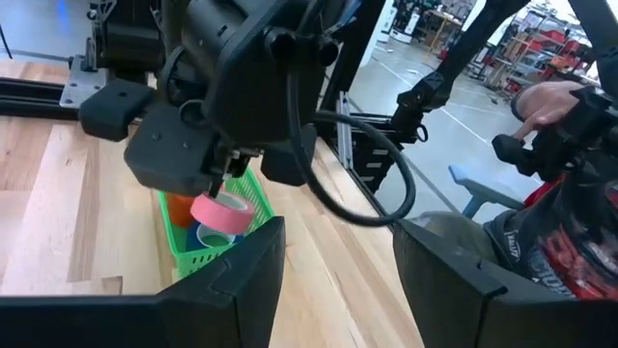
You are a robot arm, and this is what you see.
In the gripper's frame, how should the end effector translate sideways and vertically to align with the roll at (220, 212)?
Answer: It's 6.7 centimeters to the left and 3.1 centimeters down.
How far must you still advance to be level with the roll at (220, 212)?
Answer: 7.9 centimeters more.
